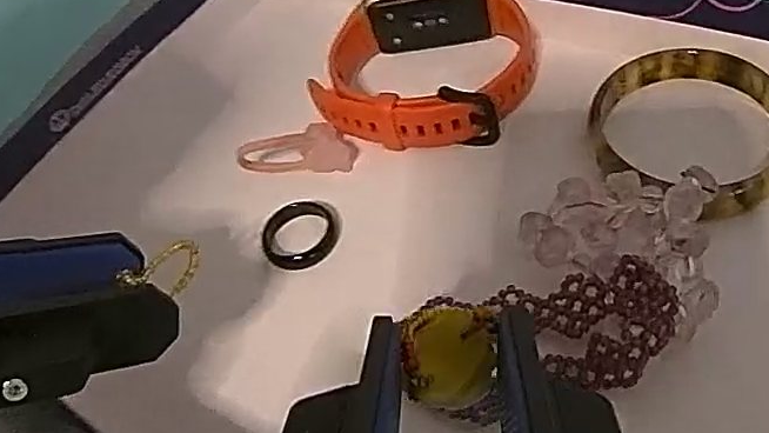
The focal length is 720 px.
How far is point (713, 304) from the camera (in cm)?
14.3
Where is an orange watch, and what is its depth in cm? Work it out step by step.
Position in the image: (442, 12)
Opposite edges: (328, 68), (536, 56)
Span in the image = √((536 − 328)² + (68 − 56)²) = 208 px
Physical span ≈ 6.8 cm
Distance = focal length × physical span / span in the image = 720 × 6.8 / 208 = 23.5 cm
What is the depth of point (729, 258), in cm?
17.0
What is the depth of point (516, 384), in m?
0.098
